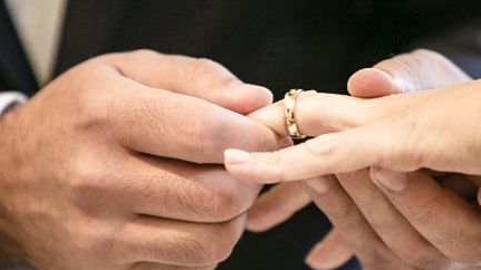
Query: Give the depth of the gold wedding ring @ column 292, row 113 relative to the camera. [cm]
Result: Around 45.6 centimeters.
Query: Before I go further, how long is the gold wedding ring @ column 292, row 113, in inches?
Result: It's 0.8 inches long.
